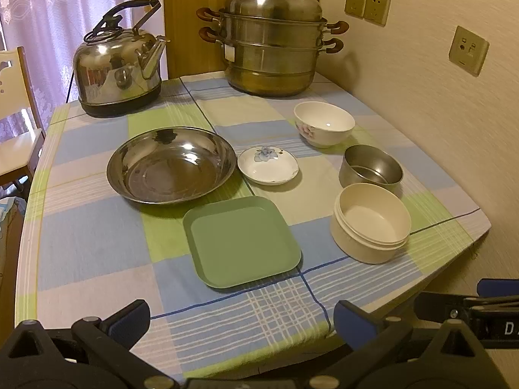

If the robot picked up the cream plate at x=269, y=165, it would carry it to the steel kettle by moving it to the left in the frame.
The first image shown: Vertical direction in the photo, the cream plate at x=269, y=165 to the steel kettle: up.
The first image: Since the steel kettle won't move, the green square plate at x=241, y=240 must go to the left in the image to meet it.
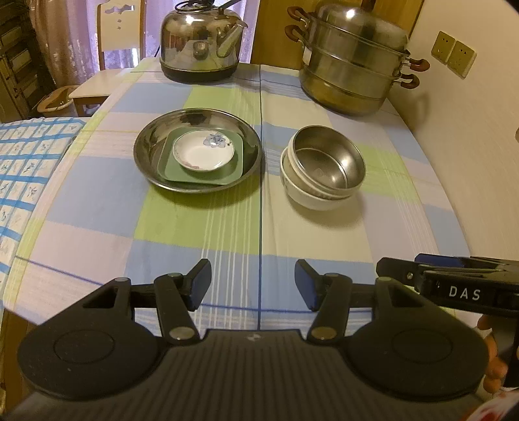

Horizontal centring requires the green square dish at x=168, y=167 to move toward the right.
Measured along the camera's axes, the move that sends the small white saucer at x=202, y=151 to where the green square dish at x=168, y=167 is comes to 53 millimetres left, 31 millimetres down and 29 millimetres back.
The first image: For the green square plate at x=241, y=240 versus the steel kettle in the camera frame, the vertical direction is down.
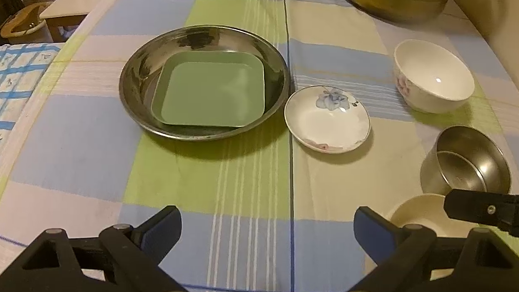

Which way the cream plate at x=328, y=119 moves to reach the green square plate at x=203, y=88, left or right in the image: left.
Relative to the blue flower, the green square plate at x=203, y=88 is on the left in the image.
